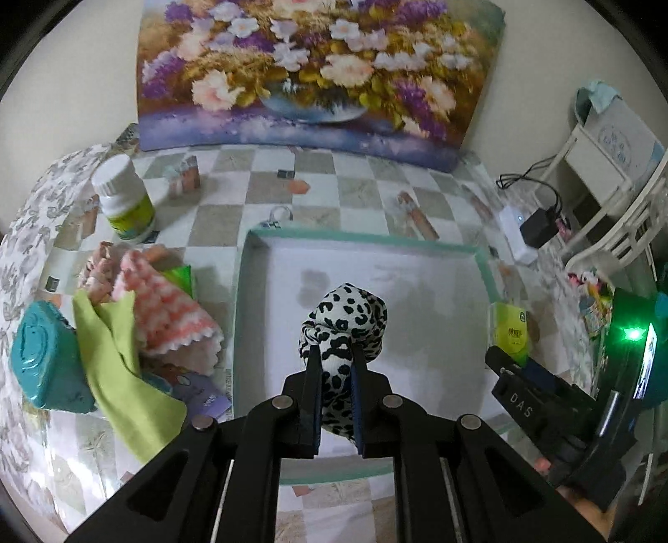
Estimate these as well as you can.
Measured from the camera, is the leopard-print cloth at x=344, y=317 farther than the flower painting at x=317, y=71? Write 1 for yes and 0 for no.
0

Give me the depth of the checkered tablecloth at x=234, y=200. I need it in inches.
About 11.6 in

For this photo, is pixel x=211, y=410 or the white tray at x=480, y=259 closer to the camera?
Pixel x=211, y=410

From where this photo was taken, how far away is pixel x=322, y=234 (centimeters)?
About 26.2 cm

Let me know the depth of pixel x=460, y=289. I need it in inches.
About 11.5 in

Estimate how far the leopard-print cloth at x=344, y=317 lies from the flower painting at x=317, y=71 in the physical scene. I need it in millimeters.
About 370 mm

